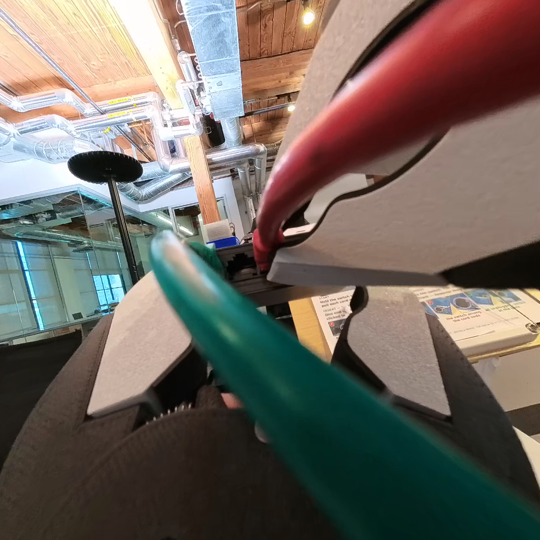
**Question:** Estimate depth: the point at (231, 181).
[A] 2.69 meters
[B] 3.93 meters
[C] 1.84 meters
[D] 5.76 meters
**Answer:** [B] 3.93 meters

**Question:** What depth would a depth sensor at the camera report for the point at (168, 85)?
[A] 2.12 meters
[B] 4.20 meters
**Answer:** [A] 2.12 meters

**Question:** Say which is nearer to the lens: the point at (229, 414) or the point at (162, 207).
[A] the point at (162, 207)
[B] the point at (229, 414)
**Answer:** [B] the point at (229, 414)

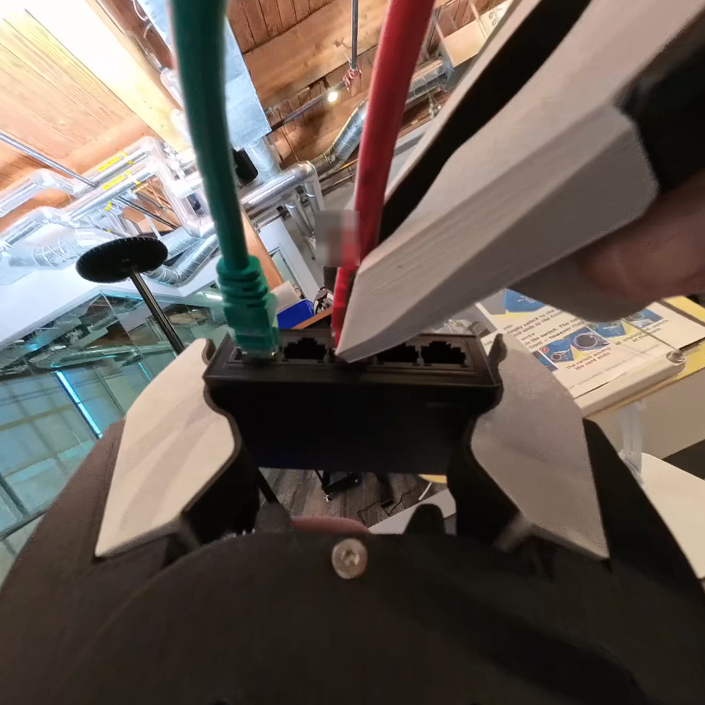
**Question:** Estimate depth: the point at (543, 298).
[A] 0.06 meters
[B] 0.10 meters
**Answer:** [A] 0.06 meters

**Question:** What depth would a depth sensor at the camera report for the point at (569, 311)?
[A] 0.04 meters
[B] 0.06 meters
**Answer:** [B] 0.06 meters

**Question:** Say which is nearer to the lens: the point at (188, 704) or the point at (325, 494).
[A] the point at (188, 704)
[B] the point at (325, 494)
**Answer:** [A] the point at (188, 704)

